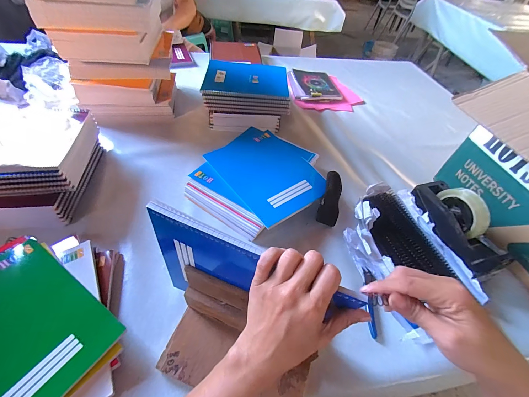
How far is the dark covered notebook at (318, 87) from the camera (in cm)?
96.0
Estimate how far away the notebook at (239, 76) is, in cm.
74.8
